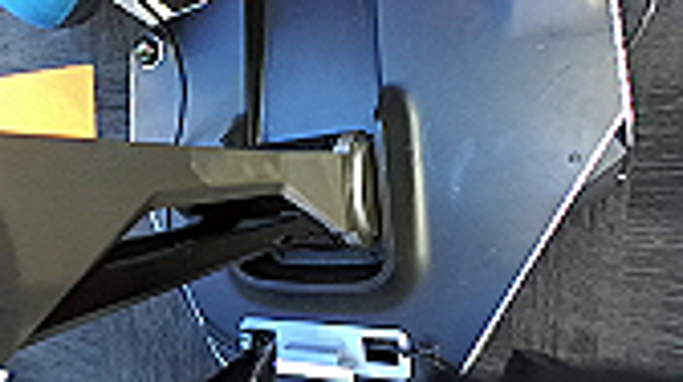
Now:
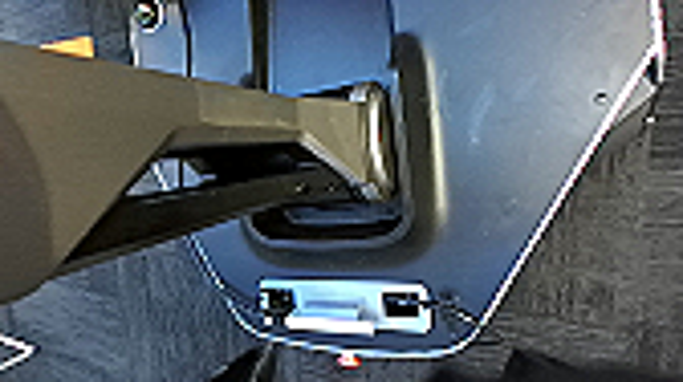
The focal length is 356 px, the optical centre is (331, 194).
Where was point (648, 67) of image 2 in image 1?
[619, 127]
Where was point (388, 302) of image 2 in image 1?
[367, 347]
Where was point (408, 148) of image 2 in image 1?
[392, 196]
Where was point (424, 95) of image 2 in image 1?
[408, 145]
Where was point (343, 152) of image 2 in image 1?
[324, 202]
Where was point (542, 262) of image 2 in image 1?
[526, 306]
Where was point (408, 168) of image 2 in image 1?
[391, 216]
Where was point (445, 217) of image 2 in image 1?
[425, 264]
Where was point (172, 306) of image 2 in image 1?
[155, 335]
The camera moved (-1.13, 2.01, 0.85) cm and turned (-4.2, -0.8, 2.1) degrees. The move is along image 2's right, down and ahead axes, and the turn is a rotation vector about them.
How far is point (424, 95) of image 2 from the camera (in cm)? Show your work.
In image 1: (408, 145)
Lens distortion: small
Without the rotation = (408, 145) rotated by (4.2, 0.8, -2.1) degrees = (412, 115)
Parallax in y = 115 − 95 = 20 px
Pixels from centre = 115 − 194 = -79 px
Depth = (focal length × move down − pixels from centre × move ahead) ÷ parallax = (356 × 2.01 − (-79) × 0.85) ÷ 20 = (715.56 − (-67.15)) ÷ 20 = 782.71 ÷ 20 = 39.1 cm
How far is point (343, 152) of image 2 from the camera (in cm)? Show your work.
In image 1: (324, 202)
Lens distortion: small
Without the rotation = (324, 202) rotated by (4.2, 0.8, -2.1) degrees = (329, 176)
Parallax in y = 176 − 152 = 24 px
Pixels from centre = 176 − 194 = -18 px
Depth = (focal length × move down − pixels from centre × move ahead) ÷ parallax = (356 × 2.01 − (-18) × 0.85) ÷ 24 = (715.56 − (-15.3)) ÷ 24 = 730.86 ÷ 24 = 30.5 cm
